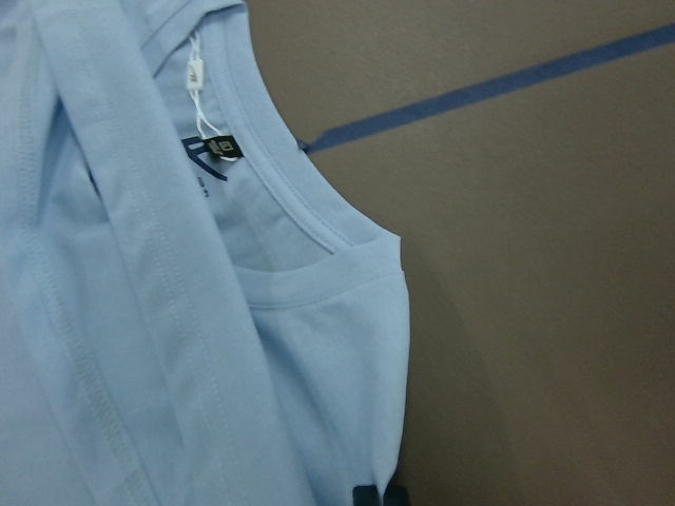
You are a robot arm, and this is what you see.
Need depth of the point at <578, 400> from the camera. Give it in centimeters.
18.3
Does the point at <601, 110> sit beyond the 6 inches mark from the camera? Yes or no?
yes
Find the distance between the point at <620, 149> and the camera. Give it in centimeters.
21.8
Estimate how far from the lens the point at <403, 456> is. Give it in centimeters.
18.2
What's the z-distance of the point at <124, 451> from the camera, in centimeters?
18.8
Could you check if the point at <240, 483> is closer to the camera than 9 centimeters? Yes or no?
no
